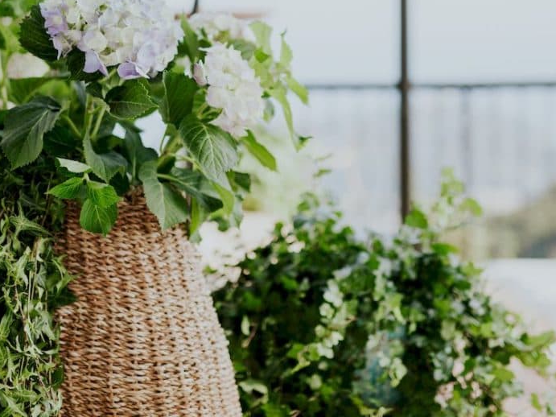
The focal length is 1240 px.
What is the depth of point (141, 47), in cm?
151.3
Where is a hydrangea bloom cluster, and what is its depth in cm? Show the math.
Position in the image: (112, 25)
Edge pixels: (44, 1), (177, 49)
Size in the image = √((177 - 44)² + (49 - 1)²) = 141 px
Real size ≈ 17.3 cm
Distance = focal length · real size / size in the image = 1240 · 17.3 / 141 = 152.1 cm
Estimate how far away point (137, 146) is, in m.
1.646
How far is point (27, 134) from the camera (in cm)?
156.1
